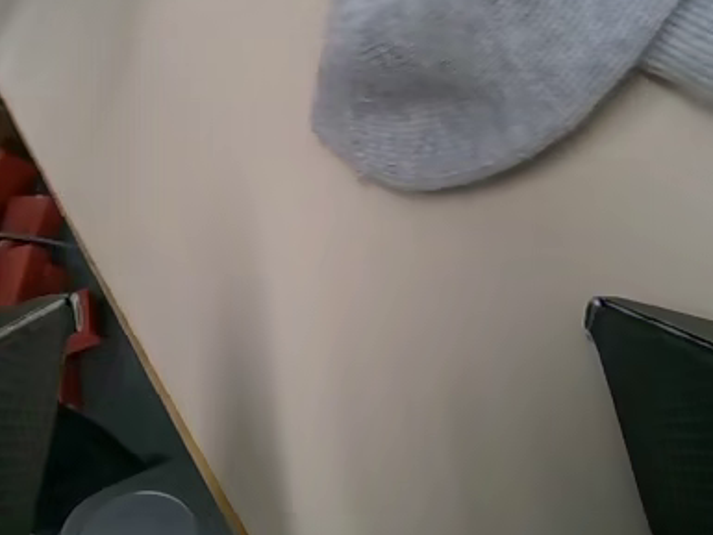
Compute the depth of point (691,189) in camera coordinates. Approximately 101 mm.
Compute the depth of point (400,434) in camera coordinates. Approximately 115 mm.
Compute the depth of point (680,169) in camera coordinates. Approximately 102 mm.
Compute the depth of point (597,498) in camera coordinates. Approximately 99 mm.
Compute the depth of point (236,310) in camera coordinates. Approximately 143 mm.
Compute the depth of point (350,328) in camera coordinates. Approximately 126 mm.
